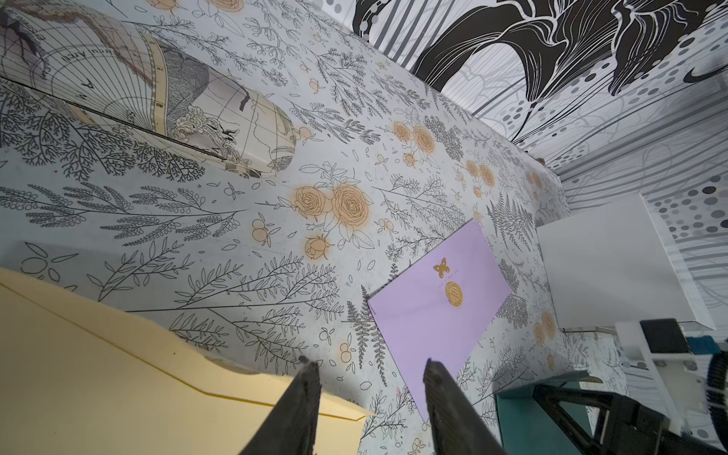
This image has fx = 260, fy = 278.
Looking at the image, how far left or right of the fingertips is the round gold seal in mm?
right 97 millimeters
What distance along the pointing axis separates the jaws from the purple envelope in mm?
142 millimeters
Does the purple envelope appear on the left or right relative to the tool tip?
right
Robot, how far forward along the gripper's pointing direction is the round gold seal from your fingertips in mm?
167 millimeters
